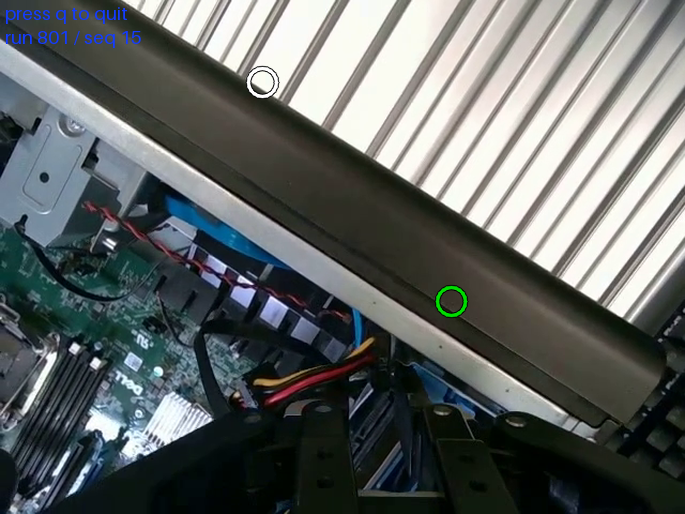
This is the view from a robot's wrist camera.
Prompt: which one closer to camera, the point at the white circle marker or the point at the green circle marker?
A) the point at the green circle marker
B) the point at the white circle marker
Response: A

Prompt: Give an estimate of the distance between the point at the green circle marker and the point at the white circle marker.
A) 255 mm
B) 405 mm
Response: A

